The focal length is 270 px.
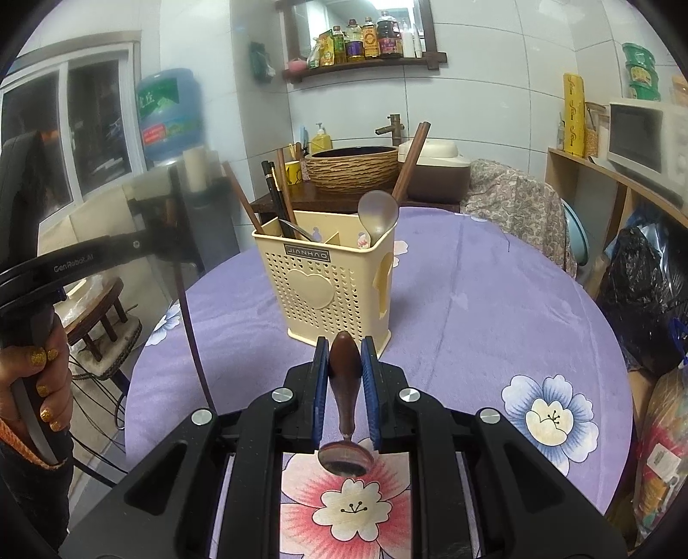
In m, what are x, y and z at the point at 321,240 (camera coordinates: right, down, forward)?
(-0.027, -0.045, 0.316)

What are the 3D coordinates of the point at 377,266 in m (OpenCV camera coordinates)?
(0.029, -0.010, 0.234)

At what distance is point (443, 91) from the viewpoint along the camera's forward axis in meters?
0.904

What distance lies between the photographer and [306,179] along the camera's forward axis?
1199 mm

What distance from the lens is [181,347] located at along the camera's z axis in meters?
0.344

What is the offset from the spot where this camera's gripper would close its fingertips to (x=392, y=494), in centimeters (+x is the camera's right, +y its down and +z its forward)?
(4.1, 15.3, 4.1)

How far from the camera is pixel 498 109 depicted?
858 mm

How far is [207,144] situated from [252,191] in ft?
1.056

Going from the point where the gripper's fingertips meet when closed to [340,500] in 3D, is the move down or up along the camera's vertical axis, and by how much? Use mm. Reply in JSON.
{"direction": "down", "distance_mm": 159}

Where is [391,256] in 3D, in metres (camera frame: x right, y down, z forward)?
(0.048, -0.021, 0.264)

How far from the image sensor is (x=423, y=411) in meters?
0.067

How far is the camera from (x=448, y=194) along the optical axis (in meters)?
0.736

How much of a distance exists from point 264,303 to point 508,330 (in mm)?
374

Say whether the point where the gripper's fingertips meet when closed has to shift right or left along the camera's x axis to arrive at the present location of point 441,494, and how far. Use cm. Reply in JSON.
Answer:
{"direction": "right", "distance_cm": 1.9}

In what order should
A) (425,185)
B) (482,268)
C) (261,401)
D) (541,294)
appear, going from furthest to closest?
(425,185)
(482,268)
(541,294)
(261,401)

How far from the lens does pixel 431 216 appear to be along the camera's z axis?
60.6 cm

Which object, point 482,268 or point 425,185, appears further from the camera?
point 425,185

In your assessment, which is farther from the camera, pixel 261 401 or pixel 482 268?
pixel 482 268

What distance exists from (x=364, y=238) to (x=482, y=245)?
331 millimetres

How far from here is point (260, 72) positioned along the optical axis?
2.692 feet

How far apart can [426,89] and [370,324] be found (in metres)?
1.159

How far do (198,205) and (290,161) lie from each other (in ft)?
1.755

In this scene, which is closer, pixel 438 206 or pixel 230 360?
pixel 230 360

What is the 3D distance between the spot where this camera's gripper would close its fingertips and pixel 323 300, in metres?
0.147

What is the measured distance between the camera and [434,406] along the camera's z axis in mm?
69

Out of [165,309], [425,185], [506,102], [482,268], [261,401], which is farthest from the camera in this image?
[165,309]

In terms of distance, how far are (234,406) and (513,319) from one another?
15.16 inches
